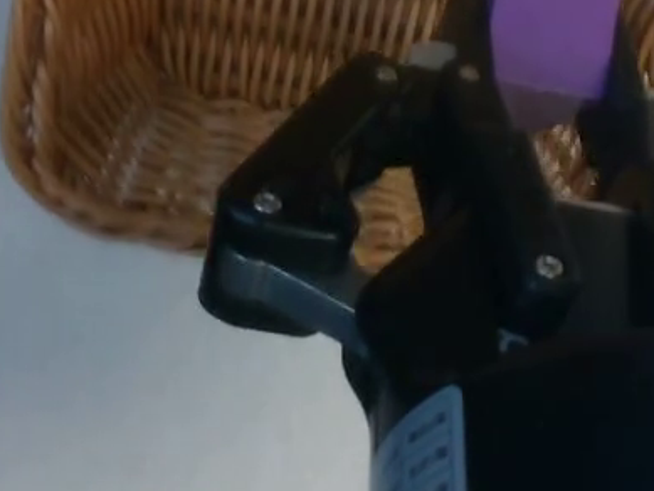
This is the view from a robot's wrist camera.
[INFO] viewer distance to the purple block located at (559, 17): 21.0 cm.
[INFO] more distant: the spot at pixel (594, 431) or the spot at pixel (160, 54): The spot at pixel (160, 54).
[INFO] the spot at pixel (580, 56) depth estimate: 20.8 cm.
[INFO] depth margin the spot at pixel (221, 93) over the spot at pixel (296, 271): 19.2 cm.
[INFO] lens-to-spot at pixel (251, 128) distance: 34.4 cm.
